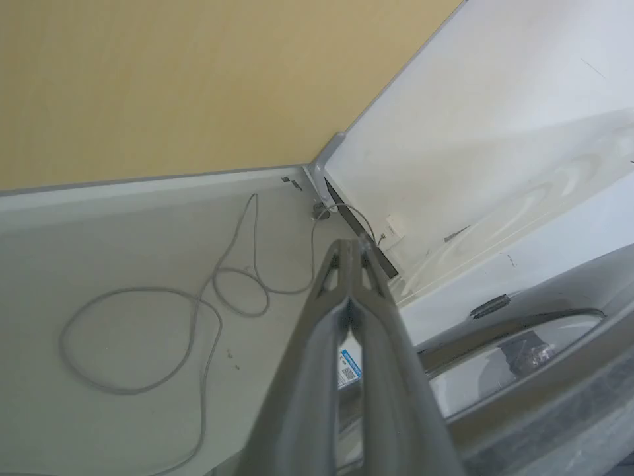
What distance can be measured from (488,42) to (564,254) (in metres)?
0.740

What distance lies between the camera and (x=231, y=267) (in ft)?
2.754

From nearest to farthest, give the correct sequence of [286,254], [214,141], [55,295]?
[55,295]
[214,141]
[286,254]

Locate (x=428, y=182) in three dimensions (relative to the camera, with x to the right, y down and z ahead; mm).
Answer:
(368, -183, 1038)

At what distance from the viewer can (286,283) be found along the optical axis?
90.9cm

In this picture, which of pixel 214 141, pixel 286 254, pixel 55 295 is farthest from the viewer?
pixel 286 254

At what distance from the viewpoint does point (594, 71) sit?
2.337 feet

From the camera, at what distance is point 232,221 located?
0.924m

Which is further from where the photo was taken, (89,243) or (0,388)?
(89,243)

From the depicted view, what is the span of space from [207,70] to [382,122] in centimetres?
66.2

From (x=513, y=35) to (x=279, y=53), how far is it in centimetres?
65.3

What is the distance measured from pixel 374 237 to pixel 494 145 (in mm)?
514

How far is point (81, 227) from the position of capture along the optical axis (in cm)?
68.3

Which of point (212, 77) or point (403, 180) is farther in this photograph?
point (403, 180)

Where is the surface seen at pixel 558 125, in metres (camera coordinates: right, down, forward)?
(0.650, -0.306, 0.790)

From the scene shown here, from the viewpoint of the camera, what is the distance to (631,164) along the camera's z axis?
36.3 centimetres

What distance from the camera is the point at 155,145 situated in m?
0.674

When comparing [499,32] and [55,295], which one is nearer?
[55,295]

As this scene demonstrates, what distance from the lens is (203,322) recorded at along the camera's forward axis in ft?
2.375

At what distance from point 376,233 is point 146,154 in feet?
2.554

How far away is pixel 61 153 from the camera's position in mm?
573

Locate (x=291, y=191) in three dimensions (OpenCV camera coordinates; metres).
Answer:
(-0.089, -0.163, 1.147)

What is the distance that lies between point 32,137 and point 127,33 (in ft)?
0.731
